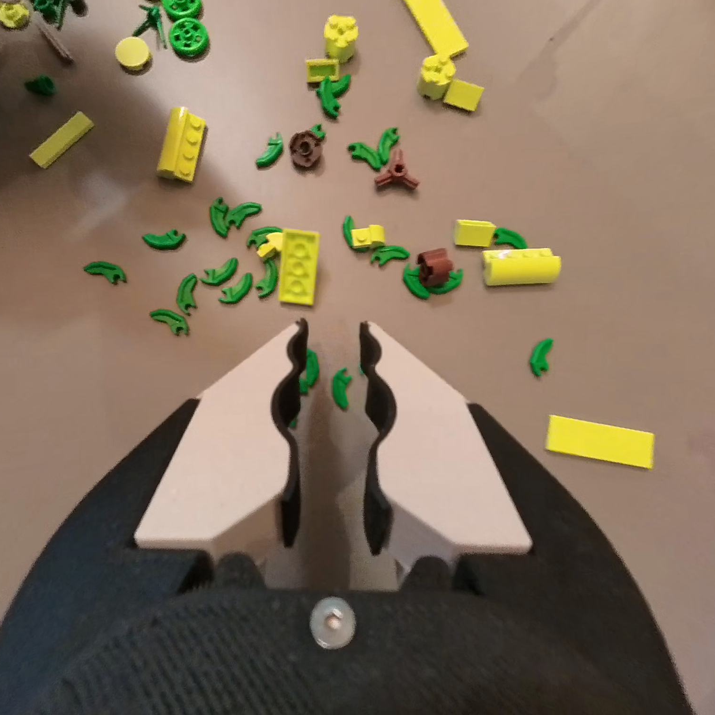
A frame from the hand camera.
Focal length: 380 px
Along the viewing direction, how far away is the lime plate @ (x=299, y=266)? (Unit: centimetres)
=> 17.4 centimetres
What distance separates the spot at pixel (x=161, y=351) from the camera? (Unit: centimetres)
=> 17.0 centimetres
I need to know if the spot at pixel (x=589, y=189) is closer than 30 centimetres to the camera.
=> Yep
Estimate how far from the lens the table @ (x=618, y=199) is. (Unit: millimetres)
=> 201 millimetres
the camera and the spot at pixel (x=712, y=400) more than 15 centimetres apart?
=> Yep
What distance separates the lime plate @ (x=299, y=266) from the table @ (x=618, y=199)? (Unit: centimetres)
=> 16.4 centimetres
